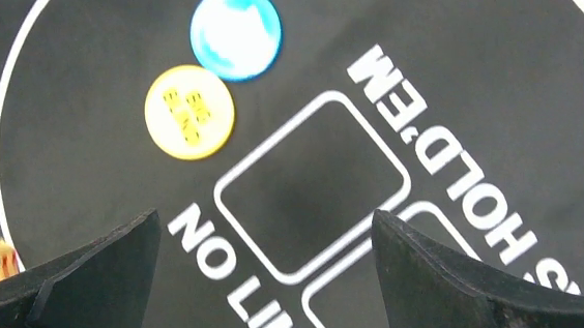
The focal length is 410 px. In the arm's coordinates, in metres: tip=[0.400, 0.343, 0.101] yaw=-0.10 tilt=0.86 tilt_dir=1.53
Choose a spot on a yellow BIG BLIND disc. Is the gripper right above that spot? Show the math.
Yellow BIG BLIND disc: at (190, 108)
Where the gripper would land: (280, 201)
Offset right in the image ≈ -0.050 m
Offset up in the image ≈ 0.053 m
Image right, in the arm's axes = (cos(yaw), sin(yaw)) = (cos(-0.10), sin(-0.10)) = (0.995, -0.100)
Image up, in the arm's axes = (-sin(yaw), cos(yaw)) = (0.100, 0.995)
Move = offset right × image right + offset up × image up = -0.050 × (0.995, -0.100) + 0.053 × (0.100, 0.995) = (-0.044, 0.058) m
Goal = tip + move = (0.400, 0.343) + (-0.044, 0.058) = (0.356, 0.401) m
Length of the move = √((-0.044)² + 0.058²) = 0.073 m
Lined up (within 0.02 m)? 0.073 ≥ 0.02, so no
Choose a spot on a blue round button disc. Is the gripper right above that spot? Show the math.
Blue round button disc: at (236, 23)
Where the gripper would land: (280, 201)
Offset right in the image ≈ -0.022 m
Offset up in the image ≈ 0.099 m
Image right, in the arm's axes = (cos(yaw), sin(yaw)) = (cos(-0.10), sin(-0.10)) = (0.995, -0.100)
Image up, in the arm's axes = (-sin(yaw), cos(yaw)) = (0.100, 0.995)
Move = offset right × image right + offset up × image up = -0.022 × (0.995, -0.100) + 0.099 × (0.100, 0.995) = (-0.012, 0.101) m
Goal = tip + move = (0.400, 0.343) + (-0.012, 0.101) = (0.388, 0.444) m
Length of the move = √((-0.012)² + 0.101²) = 0.102 m
Lined up (within 0.02 m)? 0.102 ≥ 0.02, so no
